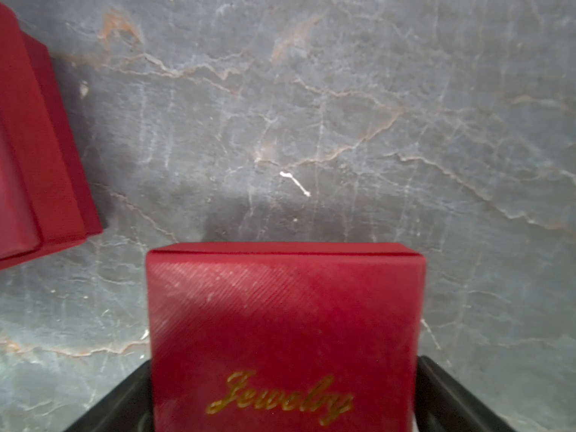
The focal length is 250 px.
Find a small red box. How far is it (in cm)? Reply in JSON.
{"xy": [285, 325], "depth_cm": 7.5}
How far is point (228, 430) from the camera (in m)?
0.08
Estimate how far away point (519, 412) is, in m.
0.11
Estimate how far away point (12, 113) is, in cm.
8.5
